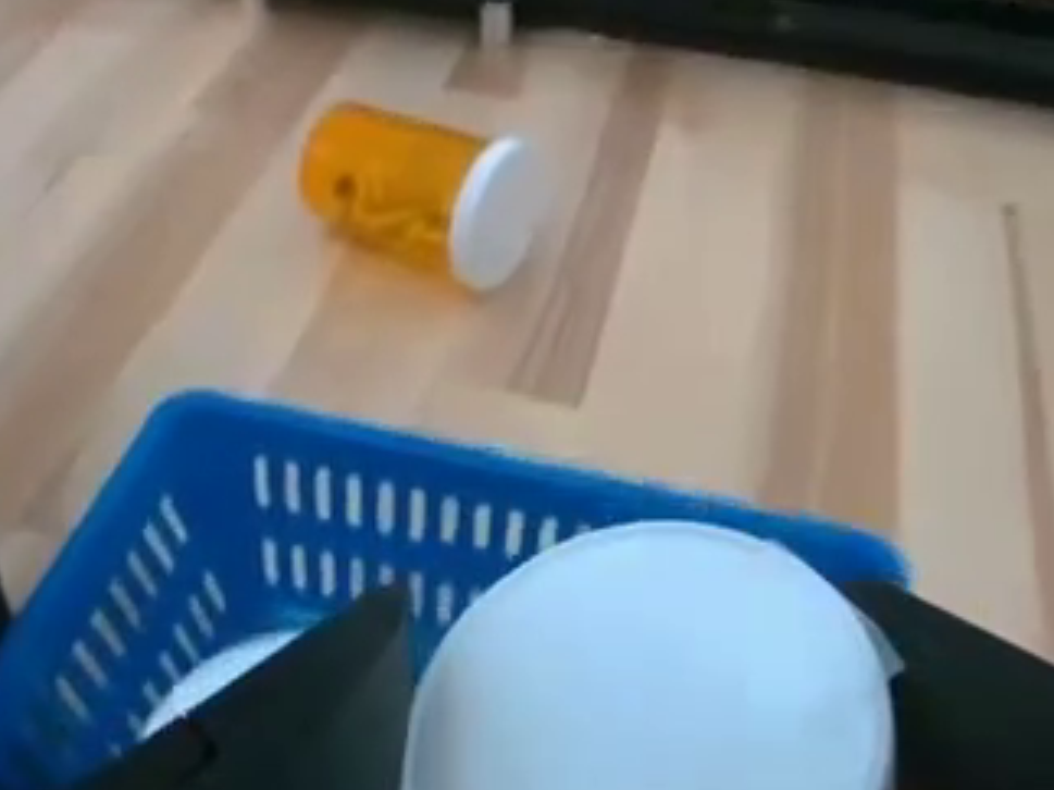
1. the orange pill bottle at column 425, row 194, width
Measure in m.
0.044
2. Depth reading at the blue basket at column 272, row 507, in m?
0.234
3. Checking: how far is the blue basket at column 272, row 507 from the orange pill bottle at column 425, row 194, in m?
0.128
4. The orange pill bottle at column 425, row 194 — real length, in m?
0.079
